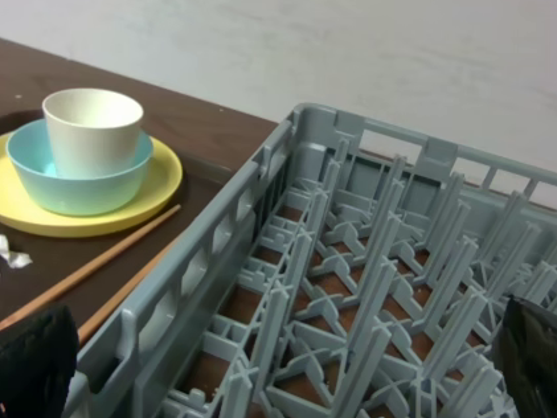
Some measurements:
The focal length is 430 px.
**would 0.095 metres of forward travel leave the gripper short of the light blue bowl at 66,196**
Yes

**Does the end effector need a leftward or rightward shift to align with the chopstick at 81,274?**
left

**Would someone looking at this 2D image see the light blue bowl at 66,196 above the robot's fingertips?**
Yes

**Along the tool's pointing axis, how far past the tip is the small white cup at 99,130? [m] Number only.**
0.242

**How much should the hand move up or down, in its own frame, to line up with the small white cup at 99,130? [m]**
down by 0.029

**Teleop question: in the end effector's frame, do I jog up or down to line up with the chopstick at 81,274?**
down

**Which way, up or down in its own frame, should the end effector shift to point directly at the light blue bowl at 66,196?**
down

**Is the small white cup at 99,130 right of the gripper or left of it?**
left

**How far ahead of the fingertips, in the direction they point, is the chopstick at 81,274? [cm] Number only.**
18.0

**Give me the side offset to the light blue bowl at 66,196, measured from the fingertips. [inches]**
left by 6.8

